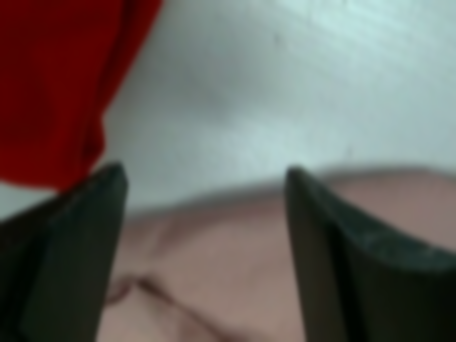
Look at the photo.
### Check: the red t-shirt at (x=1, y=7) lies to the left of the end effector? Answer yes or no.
yes

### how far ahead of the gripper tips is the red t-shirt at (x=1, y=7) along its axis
4.5 cm

